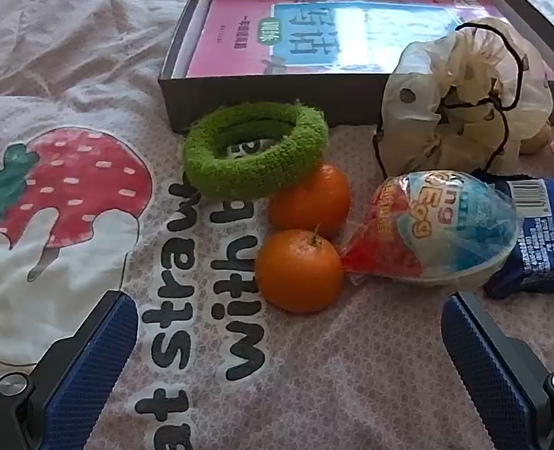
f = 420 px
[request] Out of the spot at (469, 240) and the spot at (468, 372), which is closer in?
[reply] The spot at (468, 372), I think.
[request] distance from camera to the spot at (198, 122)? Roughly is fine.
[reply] It's 22 centimeters away.
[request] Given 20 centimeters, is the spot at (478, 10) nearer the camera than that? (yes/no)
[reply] No
